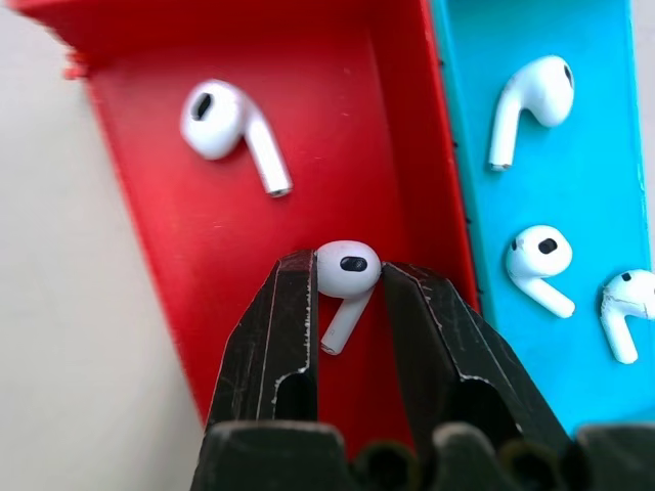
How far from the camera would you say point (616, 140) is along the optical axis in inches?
4.61

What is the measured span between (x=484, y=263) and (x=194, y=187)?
0.073 m

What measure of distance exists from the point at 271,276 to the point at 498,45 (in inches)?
3.38

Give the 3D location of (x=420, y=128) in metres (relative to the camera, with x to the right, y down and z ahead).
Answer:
(0.022, -0.026, 0.090)

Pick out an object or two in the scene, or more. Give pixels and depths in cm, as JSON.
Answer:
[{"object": "earbuds", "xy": [344, 279], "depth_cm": 9.5}]

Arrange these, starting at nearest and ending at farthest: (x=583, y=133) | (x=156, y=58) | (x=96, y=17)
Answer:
1. (x=96, y=17)
2. (x=156, y=58)
3. (x=583, y=133)

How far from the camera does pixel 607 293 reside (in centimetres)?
12.2

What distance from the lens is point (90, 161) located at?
0.325 ft

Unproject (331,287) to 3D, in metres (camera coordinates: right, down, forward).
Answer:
(0.002, 0.010, 0.096)

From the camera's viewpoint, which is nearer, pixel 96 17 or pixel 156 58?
pixel 96 17

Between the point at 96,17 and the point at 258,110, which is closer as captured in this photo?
the point at 96,17

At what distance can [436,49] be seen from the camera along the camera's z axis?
0.252 feet

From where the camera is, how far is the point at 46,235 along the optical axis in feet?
0.330

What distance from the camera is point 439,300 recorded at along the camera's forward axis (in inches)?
2.97

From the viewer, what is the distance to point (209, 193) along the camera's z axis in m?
0.102

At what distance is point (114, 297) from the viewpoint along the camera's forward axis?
10.5 centimetres

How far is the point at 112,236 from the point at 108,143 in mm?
23

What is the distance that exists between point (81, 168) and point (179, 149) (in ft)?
0.081
